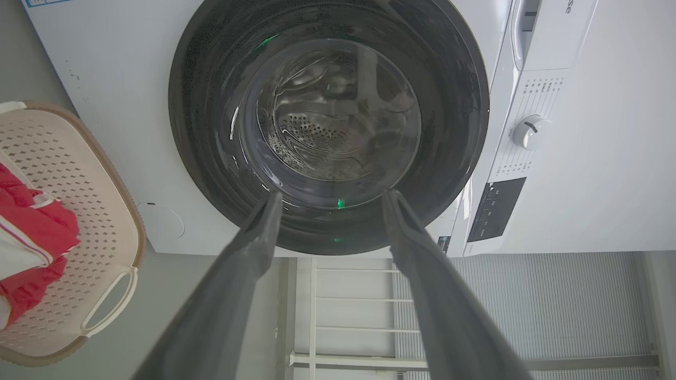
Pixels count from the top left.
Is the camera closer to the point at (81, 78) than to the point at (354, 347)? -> Yes.
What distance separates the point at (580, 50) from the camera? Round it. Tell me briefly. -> Roughly 0.37 m from the viewpoint.
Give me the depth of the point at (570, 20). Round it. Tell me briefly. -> It's roughly 0.35 m from the lens.
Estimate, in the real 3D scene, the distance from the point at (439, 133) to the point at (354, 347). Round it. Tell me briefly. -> Roughly 1.91 m.
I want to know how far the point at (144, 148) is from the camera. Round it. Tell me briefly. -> It's 0.48 m away.
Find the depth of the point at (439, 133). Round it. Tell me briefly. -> Roughly 0.41 m.
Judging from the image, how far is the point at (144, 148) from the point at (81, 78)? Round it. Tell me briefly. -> Looks like 0.14 m.
